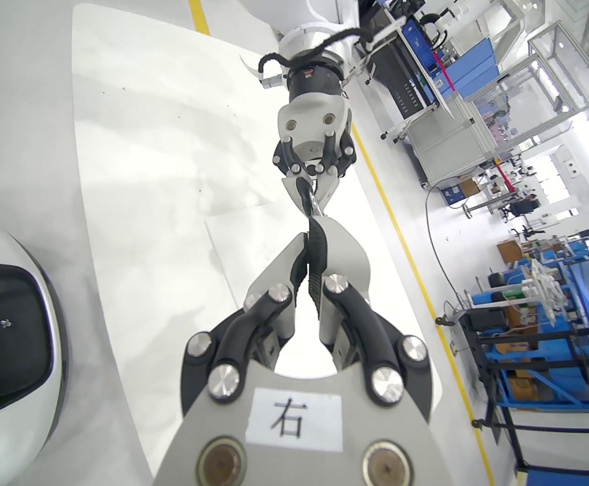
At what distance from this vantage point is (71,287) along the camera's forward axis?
9.27 inches

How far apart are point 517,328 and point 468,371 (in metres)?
0.73

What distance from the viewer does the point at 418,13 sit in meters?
3.33

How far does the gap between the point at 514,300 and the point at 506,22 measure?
6.46 meters

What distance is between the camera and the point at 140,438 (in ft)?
0.75

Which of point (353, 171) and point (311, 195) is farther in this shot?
point (353, 171)

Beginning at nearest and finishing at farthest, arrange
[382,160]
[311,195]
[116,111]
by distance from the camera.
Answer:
1. [311,195]
2. [116,111]
3. [382,160]

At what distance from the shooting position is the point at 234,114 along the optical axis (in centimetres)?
43.7

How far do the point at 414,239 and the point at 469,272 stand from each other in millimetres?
1441

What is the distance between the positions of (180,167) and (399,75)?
140.28 inches

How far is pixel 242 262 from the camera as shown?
13.86 inches

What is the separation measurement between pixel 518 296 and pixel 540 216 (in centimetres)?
440.6

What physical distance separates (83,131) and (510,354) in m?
3.24

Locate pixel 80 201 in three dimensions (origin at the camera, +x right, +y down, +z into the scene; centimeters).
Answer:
(-26.8, -5.1, 26.0)

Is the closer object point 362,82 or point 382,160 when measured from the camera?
point 382,160

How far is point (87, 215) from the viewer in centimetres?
25.8

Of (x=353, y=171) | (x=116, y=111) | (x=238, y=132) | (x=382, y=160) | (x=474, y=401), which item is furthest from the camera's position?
(x=382, y=160)

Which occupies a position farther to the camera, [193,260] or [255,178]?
[255,178]

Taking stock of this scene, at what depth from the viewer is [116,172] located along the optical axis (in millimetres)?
289

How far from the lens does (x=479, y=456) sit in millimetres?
1673

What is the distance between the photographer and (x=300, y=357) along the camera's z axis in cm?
35.6

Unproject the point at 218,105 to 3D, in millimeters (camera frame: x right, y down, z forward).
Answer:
(-150, -272, 420)

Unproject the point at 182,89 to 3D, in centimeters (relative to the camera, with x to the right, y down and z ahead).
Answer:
(-20.5, -28.2, 38.4)
